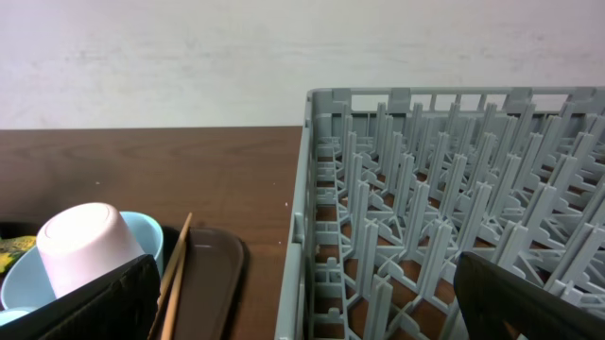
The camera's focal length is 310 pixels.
Where should a highlight box go to cover the pale round cup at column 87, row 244, right or left?
Left.

Poking the pale round cup so it moves away from the image's vertical centre line: left or right side?
Right.

With pixel x increasing to the right, is the small light-blue bowl at column 25, row 292's x-coordinate minus the image centre's x negative or positive?
Negative.

